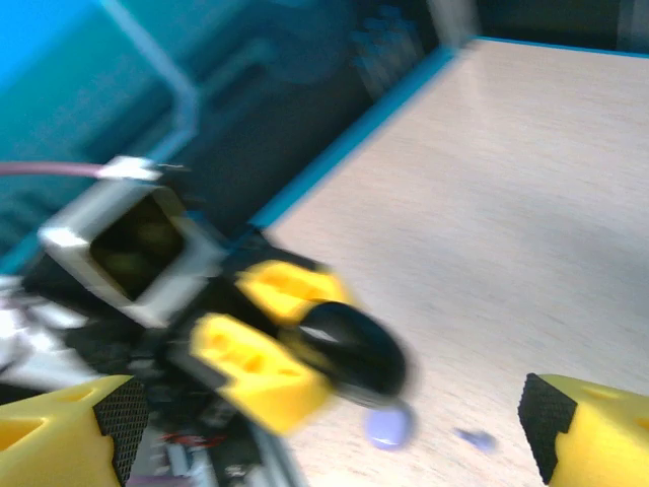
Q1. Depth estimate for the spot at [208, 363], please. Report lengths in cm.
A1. Somewhere near 15.9 cm.

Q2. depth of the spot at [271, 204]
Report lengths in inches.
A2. About 31.4 in.

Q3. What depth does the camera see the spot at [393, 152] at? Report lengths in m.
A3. It's roughly 0.691 m from the lens.

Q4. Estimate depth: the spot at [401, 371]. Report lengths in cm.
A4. It's about 13.2 cm away.

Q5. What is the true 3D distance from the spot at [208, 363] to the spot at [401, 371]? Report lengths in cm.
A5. It comes to 7.8 cm.

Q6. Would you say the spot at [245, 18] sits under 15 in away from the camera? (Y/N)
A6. N.

